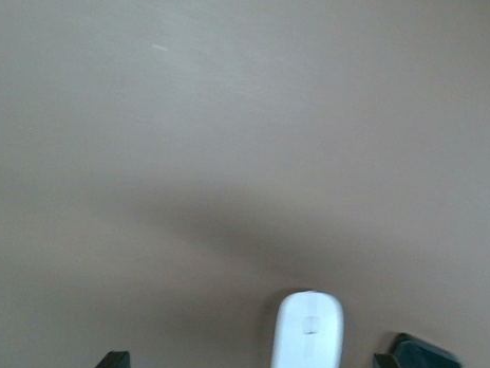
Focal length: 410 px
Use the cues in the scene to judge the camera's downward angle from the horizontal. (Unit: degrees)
Roughly 83 degrees

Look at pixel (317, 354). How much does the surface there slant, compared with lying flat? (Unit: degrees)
Roughly 1 degree

